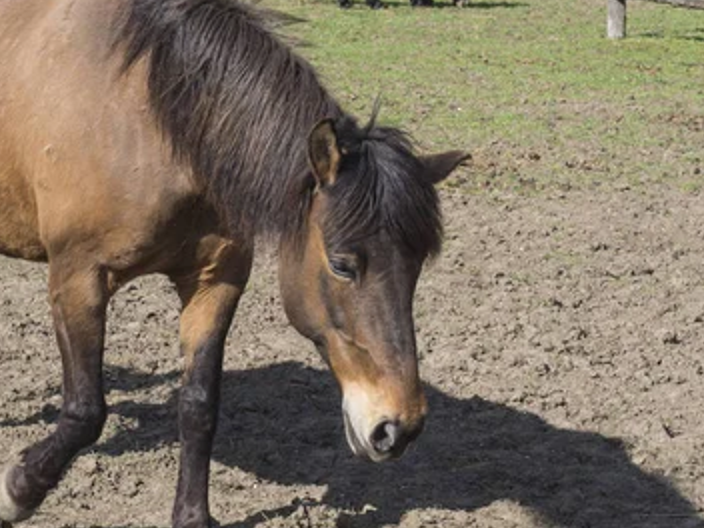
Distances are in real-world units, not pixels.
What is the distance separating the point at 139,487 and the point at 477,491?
1.11 metres

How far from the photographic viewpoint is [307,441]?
15.9 feet

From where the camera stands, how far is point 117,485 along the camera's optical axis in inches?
175

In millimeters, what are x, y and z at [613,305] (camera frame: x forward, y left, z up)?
(6192, -1182, -185)

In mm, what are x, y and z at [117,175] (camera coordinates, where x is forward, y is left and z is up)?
(3565, 630, 239)

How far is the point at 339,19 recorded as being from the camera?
1590 cm

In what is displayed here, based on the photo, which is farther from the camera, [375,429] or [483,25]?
[483,25]

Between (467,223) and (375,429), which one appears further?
(467,223)

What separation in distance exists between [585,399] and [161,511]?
5.89 feet

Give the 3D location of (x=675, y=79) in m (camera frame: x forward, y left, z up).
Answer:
(12.04, -2.85, 1.64)

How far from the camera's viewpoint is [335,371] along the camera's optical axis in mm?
3372

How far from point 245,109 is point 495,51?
1033 centimetres

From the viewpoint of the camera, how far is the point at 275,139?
343 centimetres

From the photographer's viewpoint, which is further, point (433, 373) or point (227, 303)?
point (433, 373)

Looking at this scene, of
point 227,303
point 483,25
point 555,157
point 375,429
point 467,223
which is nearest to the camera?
point 375,429

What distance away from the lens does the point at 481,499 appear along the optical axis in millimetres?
4347

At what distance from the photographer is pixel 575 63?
1284 centimetres

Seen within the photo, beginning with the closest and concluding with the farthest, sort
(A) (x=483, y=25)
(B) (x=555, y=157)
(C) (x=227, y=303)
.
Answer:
(C) (x=227, y=303) → (B) (x=555, y=157) → (A) (x=483, y=25)

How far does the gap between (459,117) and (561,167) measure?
1.53 meters

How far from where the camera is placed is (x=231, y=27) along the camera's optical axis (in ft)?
11.8

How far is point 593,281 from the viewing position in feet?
21.4

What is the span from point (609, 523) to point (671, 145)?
5575 millimetres

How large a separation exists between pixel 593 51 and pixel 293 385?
913cm
